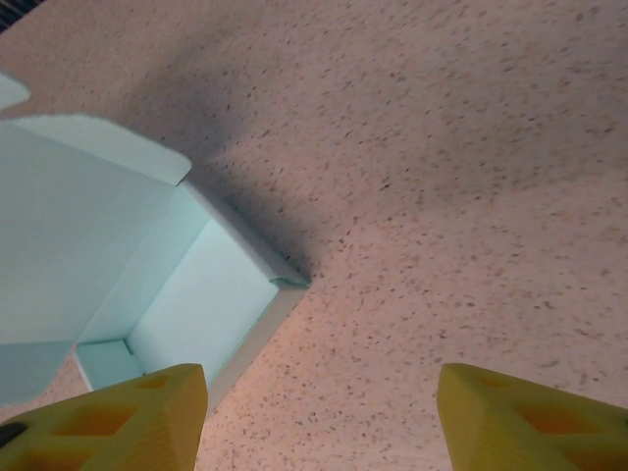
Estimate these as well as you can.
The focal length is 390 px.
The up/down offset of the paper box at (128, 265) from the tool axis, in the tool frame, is 6.2 centimetres down.
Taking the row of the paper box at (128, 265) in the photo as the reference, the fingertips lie below it.
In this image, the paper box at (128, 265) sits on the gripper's left.
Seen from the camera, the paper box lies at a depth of 26.7 centimetres.
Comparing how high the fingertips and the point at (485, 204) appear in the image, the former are lower.
